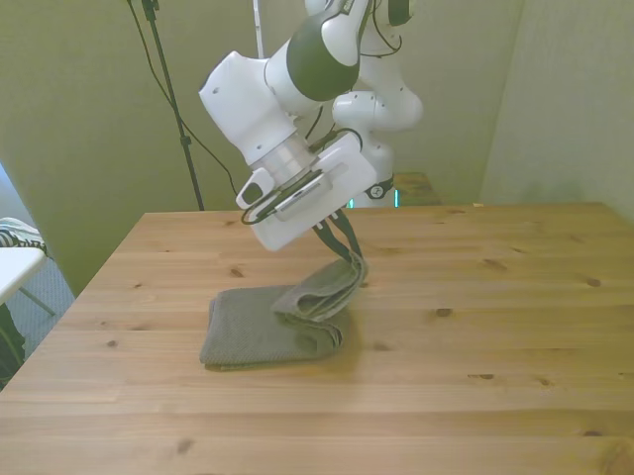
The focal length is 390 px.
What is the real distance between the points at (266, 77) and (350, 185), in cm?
19.0
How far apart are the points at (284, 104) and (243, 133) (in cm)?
8.0
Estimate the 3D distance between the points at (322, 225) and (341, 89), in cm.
19.4
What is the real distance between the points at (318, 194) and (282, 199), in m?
0.052
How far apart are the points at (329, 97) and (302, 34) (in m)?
0.082
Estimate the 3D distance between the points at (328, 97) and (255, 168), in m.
0.137
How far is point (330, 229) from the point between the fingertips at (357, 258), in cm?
7.0
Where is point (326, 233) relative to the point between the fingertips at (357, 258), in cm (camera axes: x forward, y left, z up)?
-2.9, 5.0, 4.1
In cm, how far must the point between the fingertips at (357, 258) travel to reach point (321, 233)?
7.6
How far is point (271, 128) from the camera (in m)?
0.516
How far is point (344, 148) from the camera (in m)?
0.544
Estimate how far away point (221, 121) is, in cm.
51.3
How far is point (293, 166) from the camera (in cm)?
52.8
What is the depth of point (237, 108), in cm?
49.8
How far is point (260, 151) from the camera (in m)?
0.521
